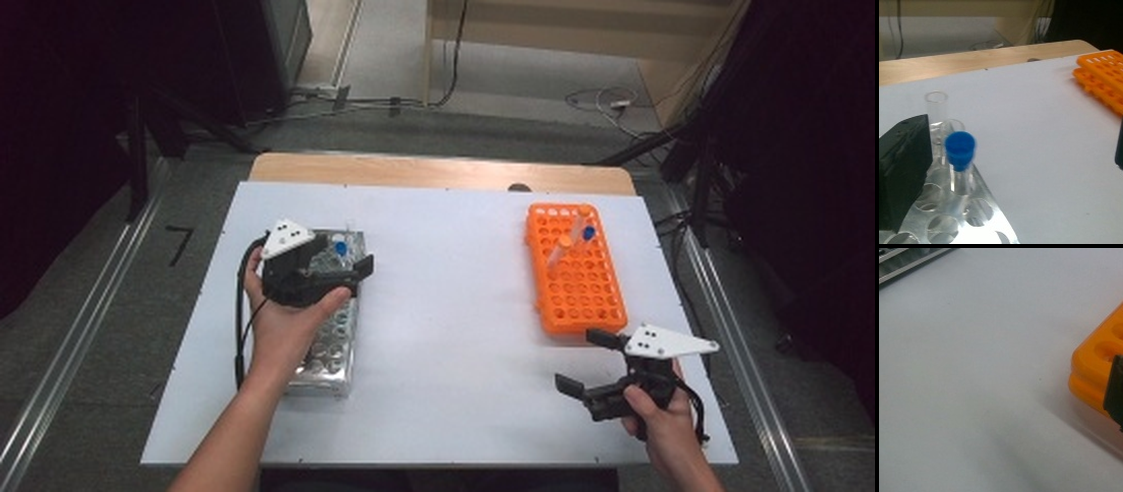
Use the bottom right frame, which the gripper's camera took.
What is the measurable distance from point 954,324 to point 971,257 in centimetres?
15.9

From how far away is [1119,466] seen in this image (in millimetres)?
162

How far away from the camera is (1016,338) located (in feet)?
0.80

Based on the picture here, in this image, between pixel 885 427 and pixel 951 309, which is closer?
pixel 885 427

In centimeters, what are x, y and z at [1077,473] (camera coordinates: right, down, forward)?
(4.8, 6.6, 16.1)

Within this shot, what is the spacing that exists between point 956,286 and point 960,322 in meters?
0.08

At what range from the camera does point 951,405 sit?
199 mm

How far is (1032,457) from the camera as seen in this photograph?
16.9cm

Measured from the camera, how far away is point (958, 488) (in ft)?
0.52

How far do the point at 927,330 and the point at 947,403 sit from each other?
0.344ft

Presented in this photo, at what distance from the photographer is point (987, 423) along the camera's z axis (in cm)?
18.7

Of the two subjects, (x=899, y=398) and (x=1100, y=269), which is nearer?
(x=899, y=398)

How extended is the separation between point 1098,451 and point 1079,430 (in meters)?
0.02

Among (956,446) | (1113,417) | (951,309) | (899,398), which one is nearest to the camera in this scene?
(1113,417)

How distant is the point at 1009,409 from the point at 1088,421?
5.7cm

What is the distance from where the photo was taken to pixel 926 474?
16.4 centimetres

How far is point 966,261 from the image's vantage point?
35.9cm

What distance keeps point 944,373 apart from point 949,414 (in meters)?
0.04

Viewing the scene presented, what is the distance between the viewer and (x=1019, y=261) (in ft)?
1.12

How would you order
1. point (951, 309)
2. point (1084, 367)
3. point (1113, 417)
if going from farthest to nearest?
point (951, 309) > point (1084, 367) > point (1113, 417)

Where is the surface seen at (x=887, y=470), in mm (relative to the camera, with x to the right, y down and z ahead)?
(-83, 74, 167)

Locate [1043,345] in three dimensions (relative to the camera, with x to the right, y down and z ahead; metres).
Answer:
(0.039, -0.023, 0.235)

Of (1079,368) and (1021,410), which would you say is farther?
(1021,410)
